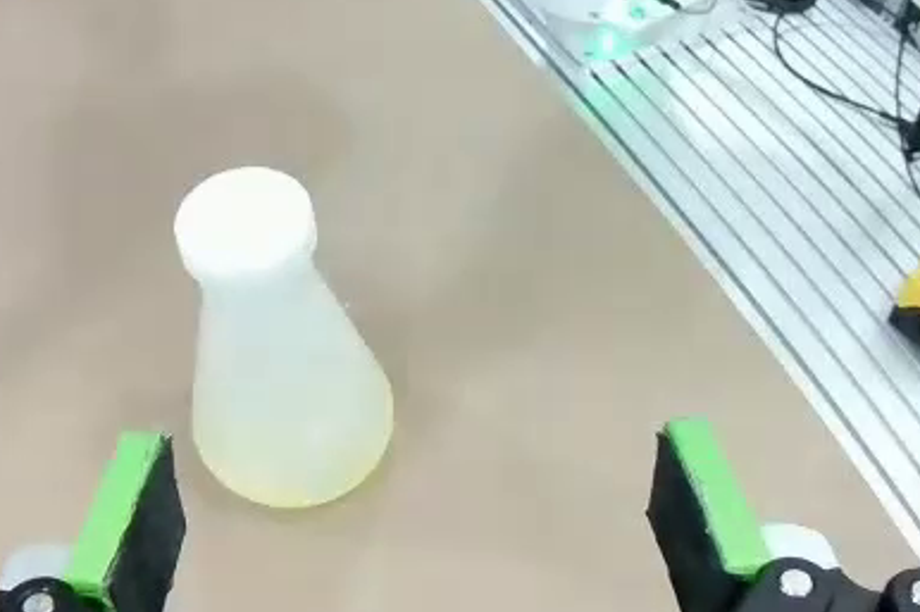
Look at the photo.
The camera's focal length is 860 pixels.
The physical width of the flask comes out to 69 millimeters.
